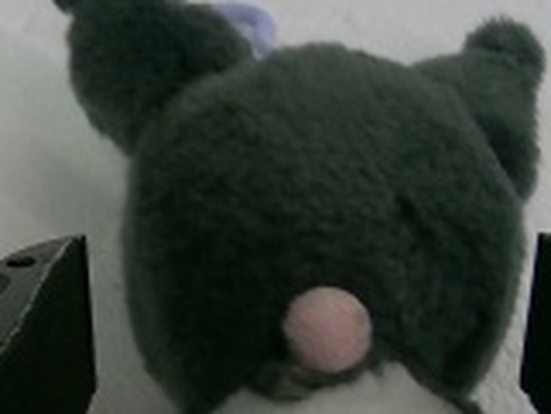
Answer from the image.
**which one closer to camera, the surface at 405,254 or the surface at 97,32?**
the surface at 405,254

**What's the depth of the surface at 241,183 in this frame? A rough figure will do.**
about 92 millimetres

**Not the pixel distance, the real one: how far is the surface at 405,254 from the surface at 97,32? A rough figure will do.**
about 60 millimetres

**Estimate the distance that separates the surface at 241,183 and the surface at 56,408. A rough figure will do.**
about 35 millimetres

